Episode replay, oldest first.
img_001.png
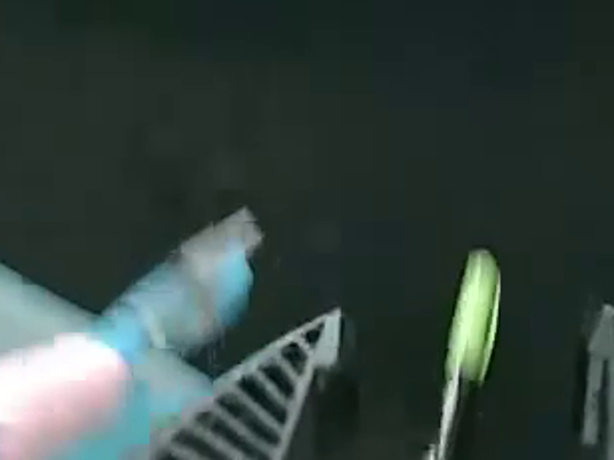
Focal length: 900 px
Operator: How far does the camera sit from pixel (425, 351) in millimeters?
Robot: 343
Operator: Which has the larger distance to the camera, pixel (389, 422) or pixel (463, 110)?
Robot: pixel (463, 110)
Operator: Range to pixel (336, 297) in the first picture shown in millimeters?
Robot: 358
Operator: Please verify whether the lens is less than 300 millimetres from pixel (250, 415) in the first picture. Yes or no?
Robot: yes
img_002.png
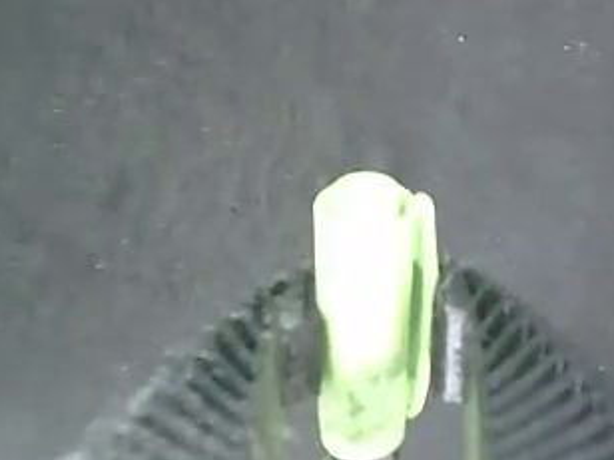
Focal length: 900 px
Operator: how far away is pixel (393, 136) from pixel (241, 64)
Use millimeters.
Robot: 39
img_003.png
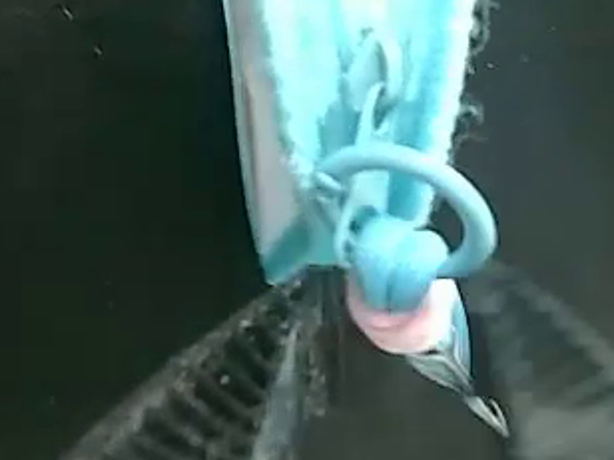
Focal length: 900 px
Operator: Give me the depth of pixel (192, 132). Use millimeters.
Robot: 286
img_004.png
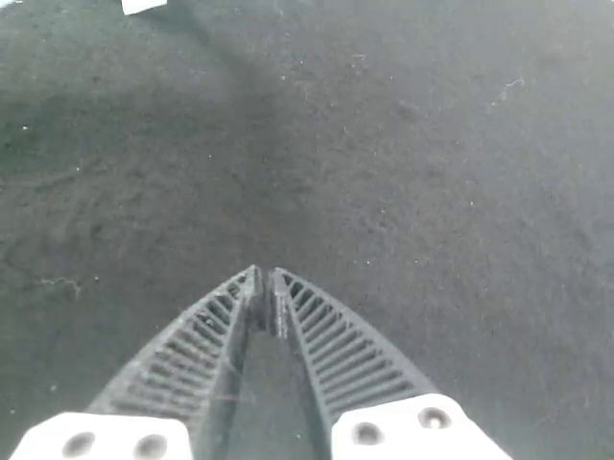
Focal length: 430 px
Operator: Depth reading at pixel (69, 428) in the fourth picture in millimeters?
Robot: 73
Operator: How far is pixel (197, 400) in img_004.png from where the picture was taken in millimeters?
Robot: 84
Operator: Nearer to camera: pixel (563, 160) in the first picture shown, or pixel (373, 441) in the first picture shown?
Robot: pixel (373, 441) in the first picture shown
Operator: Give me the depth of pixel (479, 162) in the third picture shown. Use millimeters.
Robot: 365
